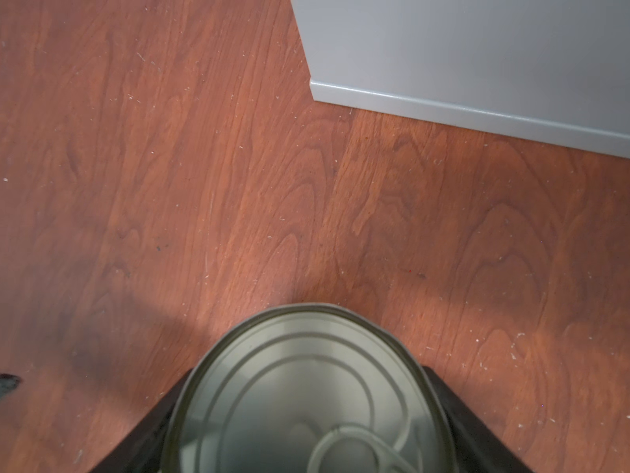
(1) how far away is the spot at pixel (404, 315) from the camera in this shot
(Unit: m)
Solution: Relative to the camera, the spot at pixel (404, 315) sits at a depth of 0.180 metres.
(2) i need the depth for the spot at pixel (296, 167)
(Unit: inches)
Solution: Seen from the camera, the spot at pixel (296, 167) lies at a depth of 8.0 inches.
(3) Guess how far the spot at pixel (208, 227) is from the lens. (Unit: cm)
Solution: Along the camera's viewing axis, the spot at pixel (208, 227) is 21.1 centimetres out.
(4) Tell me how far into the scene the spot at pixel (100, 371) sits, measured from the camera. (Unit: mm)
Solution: The distance from the camera to the spot at pixel (100, 371) is 217 millimetres.
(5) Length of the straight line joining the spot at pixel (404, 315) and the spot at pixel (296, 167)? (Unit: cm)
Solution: The spot at pixel (296, 167) lies at a distance from the spot at pixel (404, 315) of about 12.6 centimetres.
